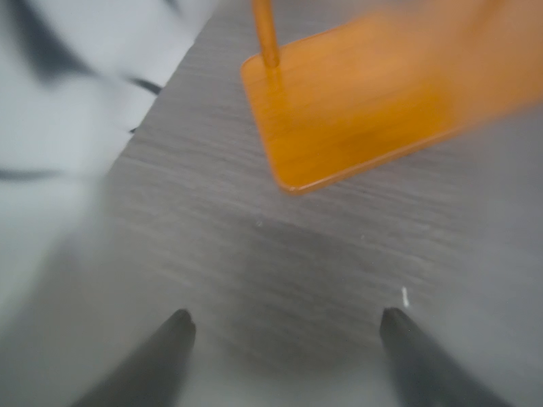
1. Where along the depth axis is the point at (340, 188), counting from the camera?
16.0 centimeters
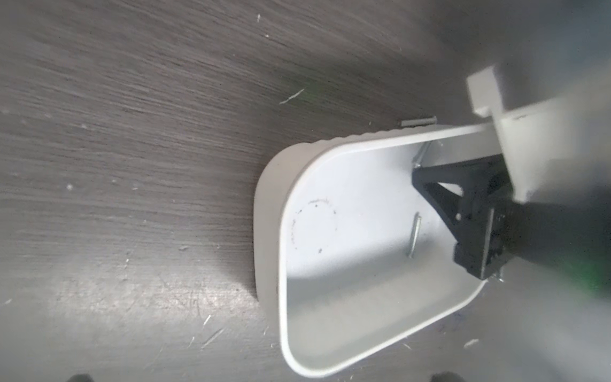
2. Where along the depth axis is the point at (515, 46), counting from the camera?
40.4 centimeters
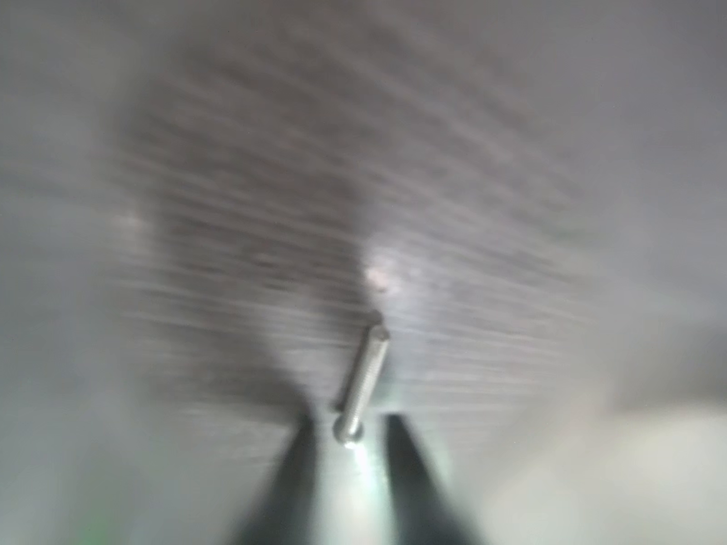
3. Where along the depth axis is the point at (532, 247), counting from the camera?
7.1 centimeters
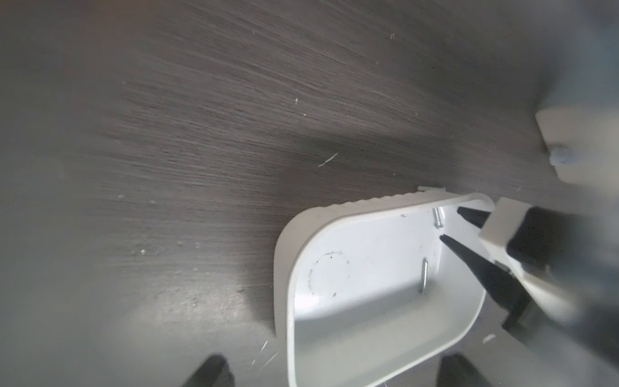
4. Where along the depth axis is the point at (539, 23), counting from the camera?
37.6 centimeters
